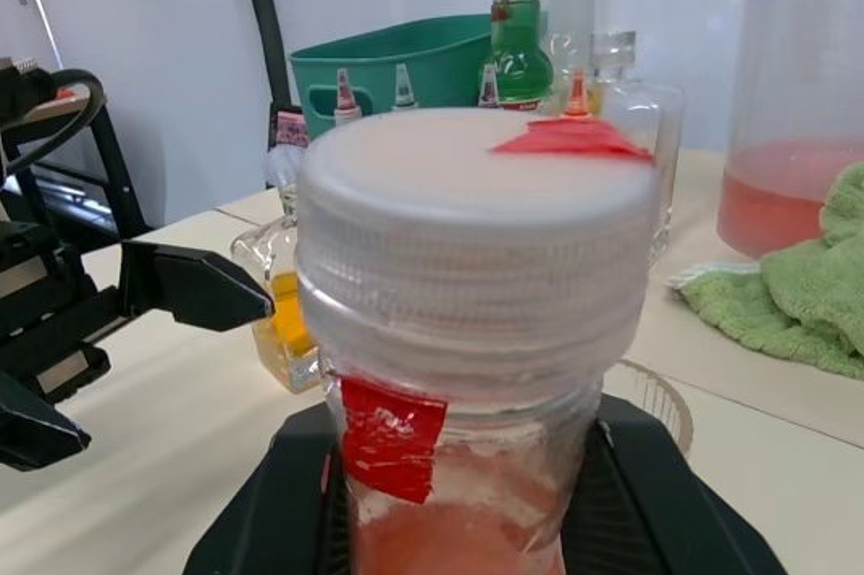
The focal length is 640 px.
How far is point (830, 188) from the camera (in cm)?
38.6
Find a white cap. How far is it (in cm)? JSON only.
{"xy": [464, 270], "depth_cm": 5.7}
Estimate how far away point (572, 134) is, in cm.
7.3
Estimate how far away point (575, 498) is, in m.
0.080
